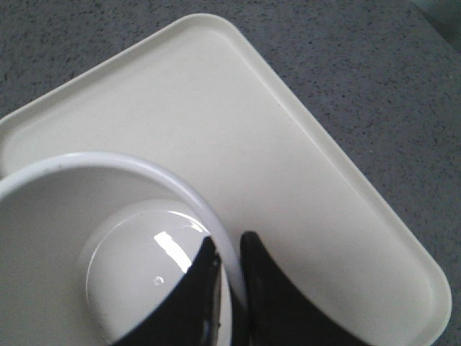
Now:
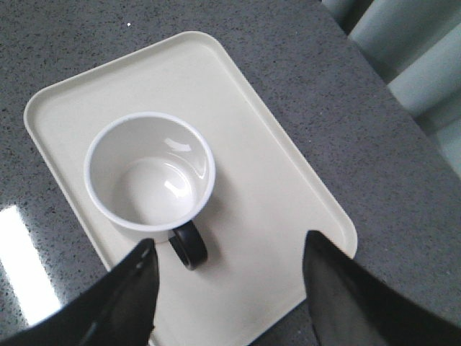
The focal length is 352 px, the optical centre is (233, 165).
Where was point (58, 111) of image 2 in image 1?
[26, 147]
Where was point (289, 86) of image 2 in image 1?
[334, 75]
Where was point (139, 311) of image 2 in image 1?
on the gripper
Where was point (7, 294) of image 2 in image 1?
out of view
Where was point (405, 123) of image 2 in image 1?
out of view
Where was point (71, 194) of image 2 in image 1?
hidden
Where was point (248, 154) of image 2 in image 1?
[289, 180]
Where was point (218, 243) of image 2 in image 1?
hidden
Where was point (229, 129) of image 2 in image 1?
[259, 147]
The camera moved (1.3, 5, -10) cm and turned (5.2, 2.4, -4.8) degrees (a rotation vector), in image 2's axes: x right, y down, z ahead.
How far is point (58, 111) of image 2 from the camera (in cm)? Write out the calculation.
Match in image 1: (26, 147)
Lens distortion: small
With the camera's turn undone = (26, 147) rotated by (-5.2, -2.4, 4.8) degrees = (7, 161)
Parallax in x = 7 − 58 = -51 px
Pixels from centre = 7 − 233 = -226 px
Depth = (focal length × move right − pixels from centre × move ahead) / parallax = (352 × 1.3 − (-226) × (-10)) / (-51) = (457.6 − 2260) / (-51) = -1802.4 / (-51) = 35.3 cm
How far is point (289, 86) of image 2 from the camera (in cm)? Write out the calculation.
Match in image 1: (334, 75)
Lens distortion: small
With the camera's turn undone = (334, 75) rotated by (-5.2, -2.4, 4.8) degrees = (322, 117)
Parallax in x = 322 − 289 = 33 px
Pixels from centre = 322 − 233 = 89 px
Depth = (focal length × move right − pixels from centre × move ahead) / parallax = (352 × 1.3 − 89 × (-10)) / 33 = (457.6 − (-890)) / 33 = 1347.6 / 33 = 40.8 cm
